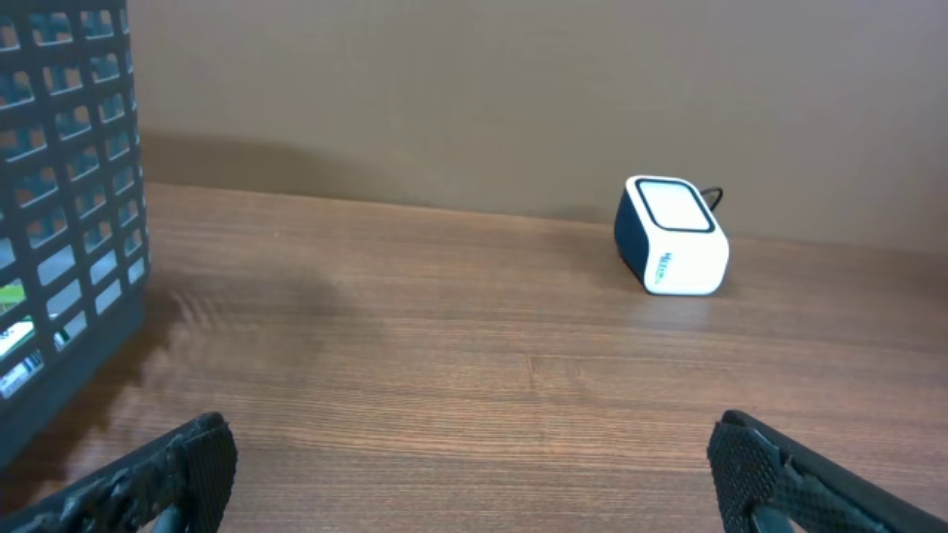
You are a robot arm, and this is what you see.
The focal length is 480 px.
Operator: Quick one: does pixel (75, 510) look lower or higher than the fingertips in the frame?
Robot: Pixel (75, 510) is lower in the frame.
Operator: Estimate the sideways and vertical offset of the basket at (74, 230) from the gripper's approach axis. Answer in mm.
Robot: In the gripper frame, pointing the fingers straight at the basket at (74, 230) calls for a shift of 235 mm left and 31 mm down.
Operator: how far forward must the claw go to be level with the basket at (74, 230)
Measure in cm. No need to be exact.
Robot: Along where the gripper points, the separation between its tips and the basket at (74, 230) is 19 cm.
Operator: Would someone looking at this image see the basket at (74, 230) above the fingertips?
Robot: Yes.
